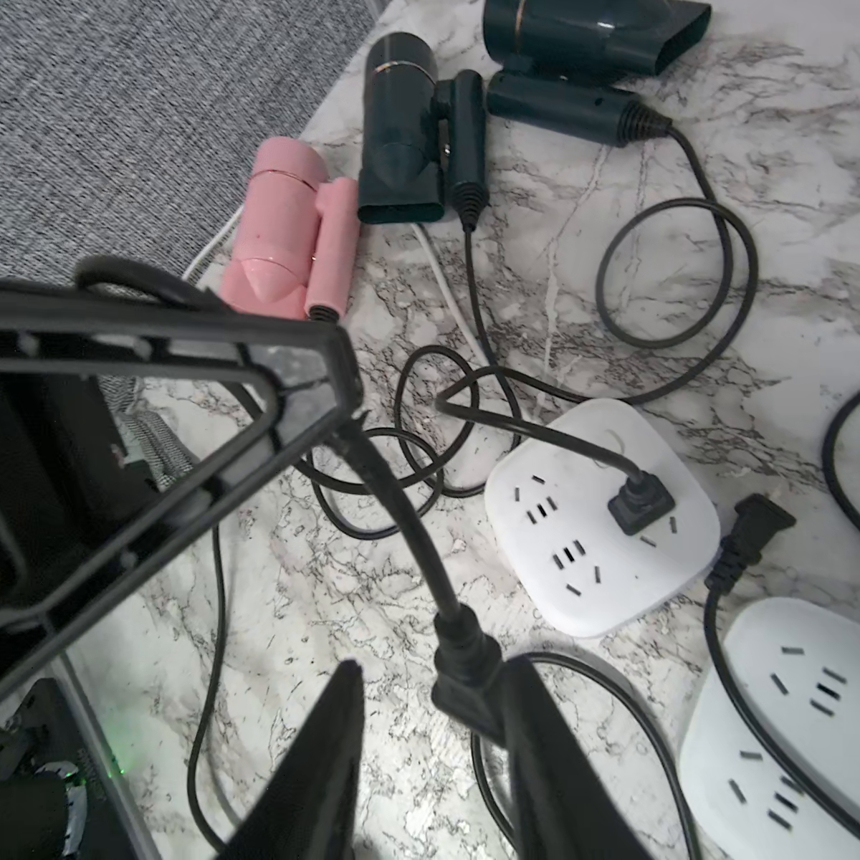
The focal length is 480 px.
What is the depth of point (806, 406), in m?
0.252
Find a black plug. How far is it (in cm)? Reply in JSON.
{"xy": [761, 521], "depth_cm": 22.2}
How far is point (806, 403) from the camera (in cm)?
25.2
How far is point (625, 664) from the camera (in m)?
0.245
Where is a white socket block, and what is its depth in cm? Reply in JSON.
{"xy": [593, 575], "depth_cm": 23.7}
